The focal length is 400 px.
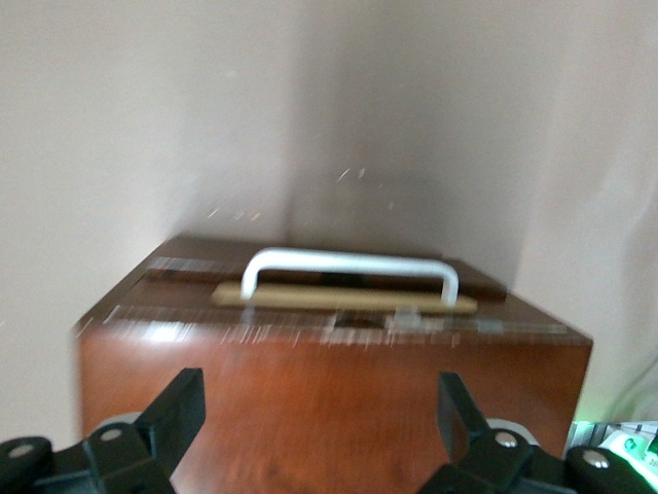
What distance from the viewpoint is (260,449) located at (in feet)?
0.843

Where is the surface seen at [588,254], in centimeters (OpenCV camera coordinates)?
(32.9, 0.4, 50.7)

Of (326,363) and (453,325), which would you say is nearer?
(326,363)

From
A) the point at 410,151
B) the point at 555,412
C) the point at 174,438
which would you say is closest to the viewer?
the point at 174,438

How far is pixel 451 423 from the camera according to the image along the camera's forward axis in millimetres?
128

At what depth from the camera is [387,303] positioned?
29.4 cm

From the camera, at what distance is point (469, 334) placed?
10.51 inches

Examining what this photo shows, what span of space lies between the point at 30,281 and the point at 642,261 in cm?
72.9

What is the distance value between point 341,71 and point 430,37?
0.099 metres

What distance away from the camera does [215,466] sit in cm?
25.4

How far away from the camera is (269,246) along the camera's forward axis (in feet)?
1.408

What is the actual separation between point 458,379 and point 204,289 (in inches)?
7.83

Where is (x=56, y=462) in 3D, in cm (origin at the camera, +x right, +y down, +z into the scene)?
(-7.1, 5.4, 10.1)

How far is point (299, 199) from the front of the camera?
0.423 metres

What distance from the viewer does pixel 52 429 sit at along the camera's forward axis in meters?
0.441

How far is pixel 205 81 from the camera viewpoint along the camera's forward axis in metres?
0.380

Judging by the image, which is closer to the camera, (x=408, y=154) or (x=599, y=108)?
(x=408, y=154)

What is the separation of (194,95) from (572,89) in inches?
16.20

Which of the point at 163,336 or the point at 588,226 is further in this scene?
the point at 588,226

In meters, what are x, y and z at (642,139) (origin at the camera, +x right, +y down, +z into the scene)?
(0.377, -0.136, 0.480)

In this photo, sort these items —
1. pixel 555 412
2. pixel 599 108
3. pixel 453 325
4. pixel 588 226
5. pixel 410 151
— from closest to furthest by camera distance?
pixel 453 325, pixel 555 412, pixel 410 151, pixel 599 108, pixel 588 226

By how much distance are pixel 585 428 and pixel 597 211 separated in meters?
0.325

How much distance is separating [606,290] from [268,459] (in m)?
0.494
